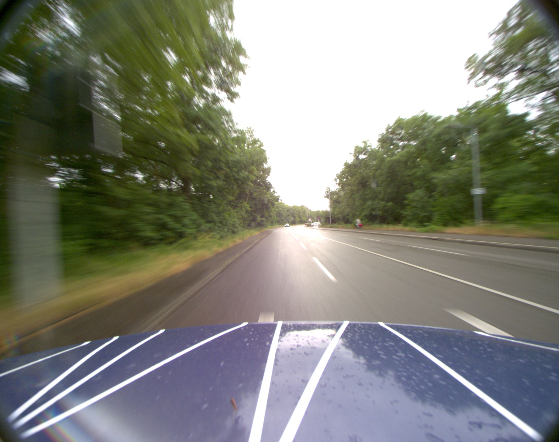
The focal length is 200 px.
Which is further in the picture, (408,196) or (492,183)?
(408,196)

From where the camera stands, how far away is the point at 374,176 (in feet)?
86.9

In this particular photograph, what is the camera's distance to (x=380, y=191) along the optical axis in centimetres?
2894

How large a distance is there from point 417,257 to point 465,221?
13549mm

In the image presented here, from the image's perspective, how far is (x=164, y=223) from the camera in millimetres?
10455

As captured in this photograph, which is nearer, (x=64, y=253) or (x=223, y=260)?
(x=64, y=253)

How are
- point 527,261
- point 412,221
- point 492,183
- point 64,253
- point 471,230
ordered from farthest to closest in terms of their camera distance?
point 412,221 > point 492,183 > point 471,230 > point 527,261 > point 64,253

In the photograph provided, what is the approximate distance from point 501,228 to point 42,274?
70.0ft

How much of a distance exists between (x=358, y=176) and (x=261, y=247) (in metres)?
33.3

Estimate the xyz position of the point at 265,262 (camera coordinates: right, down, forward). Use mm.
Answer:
(-635, 1618, 8079)

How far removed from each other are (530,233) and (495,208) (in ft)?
22.7

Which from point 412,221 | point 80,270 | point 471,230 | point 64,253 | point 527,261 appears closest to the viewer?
point 64,253

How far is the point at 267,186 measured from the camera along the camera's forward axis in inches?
1201

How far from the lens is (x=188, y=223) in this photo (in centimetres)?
1003

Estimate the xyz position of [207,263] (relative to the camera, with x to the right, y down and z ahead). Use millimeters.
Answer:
(-2876, 1580, 7674)

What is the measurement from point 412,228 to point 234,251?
1826 centimetres

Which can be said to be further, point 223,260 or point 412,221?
point 412,221

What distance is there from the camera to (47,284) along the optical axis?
4.95 metres

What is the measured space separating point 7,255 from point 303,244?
41.8 feet

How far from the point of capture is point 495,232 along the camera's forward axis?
12.4 metres

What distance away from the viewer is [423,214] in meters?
20.1

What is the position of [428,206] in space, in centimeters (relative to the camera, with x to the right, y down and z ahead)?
(1501, -167, 1987)

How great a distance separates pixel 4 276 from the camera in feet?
12.6
